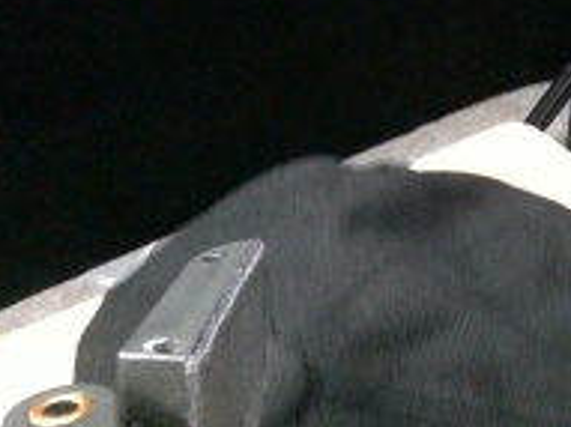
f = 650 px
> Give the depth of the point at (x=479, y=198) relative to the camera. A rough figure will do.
166 mm, roughly.
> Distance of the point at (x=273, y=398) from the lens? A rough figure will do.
Roughly 110 mm from the viewpoint.
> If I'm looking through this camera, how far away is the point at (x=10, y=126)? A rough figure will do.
About 1009 mm.
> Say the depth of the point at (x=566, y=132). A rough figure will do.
Around 1519 mm.
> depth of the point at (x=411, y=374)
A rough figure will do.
It's roughly 124 mm from the lens.
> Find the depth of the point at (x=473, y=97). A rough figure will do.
Maybe 1326 mm.
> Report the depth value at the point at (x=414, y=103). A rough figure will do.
Roughly 1276 mm.
